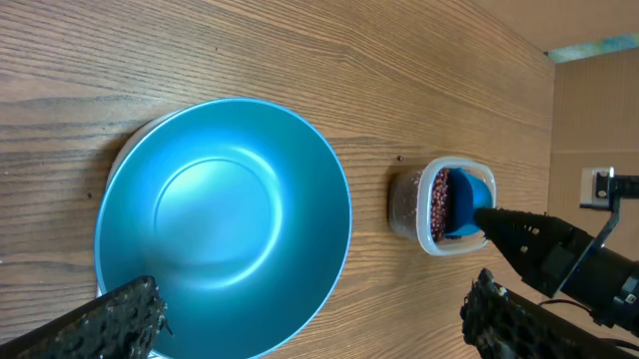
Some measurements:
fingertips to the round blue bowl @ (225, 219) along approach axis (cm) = 15.1
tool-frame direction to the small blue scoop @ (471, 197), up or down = down
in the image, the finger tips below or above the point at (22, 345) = above
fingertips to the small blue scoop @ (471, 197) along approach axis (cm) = 27.0
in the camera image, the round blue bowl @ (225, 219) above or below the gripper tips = above
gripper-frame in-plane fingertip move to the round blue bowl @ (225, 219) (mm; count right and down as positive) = [-77, 73]
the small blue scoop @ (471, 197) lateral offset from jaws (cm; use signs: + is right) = 18.2
